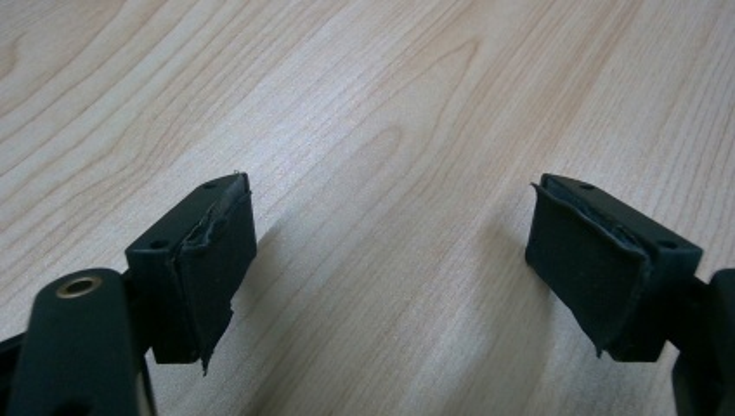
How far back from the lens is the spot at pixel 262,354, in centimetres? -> Roughly 9 cm.
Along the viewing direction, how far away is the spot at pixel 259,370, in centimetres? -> Estimated at 9 cm.
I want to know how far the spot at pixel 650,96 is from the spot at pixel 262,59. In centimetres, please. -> I'd say 13 cm.
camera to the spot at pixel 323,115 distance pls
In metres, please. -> Close to 0.12 m.
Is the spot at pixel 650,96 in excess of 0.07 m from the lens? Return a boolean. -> true
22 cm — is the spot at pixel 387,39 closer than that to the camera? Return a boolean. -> true
